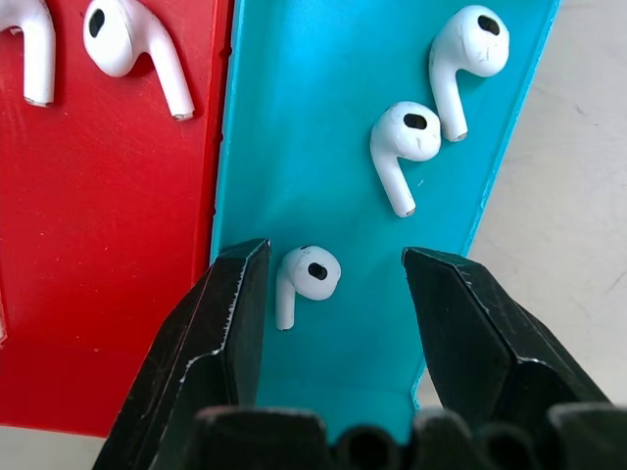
Query: What's the distance to the single earbud at (305, 279) from the camera position? No need to be exact.
Result: 110 mm.
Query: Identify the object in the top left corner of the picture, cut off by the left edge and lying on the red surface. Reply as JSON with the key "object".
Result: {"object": "white earbud"}
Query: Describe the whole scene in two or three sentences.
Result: A red tray and a turquoise tray sit side by side on a pale surface, each holding white wireless earbuds. Two earbuds are in view in the red tray and three are in the turquoise one. The black jaws of a gripper reach in from the bottom of the picture.
Query: Of the spot at pixel (505, 384) and the spot at pixel (335, 79), which one is farther from the camera?
Result: The spot at pixel (335, 79).
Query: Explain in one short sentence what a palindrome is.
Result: A palindrome is a word or phrase that reads the same forwards and backwards.
Query: Say which is nearer to the lens: the spot at pixel (581, 330) or the spot at pixel (34, 65).
Result: The spot at pixel (34, 65).
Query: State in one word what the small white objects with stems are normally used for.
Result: Listening
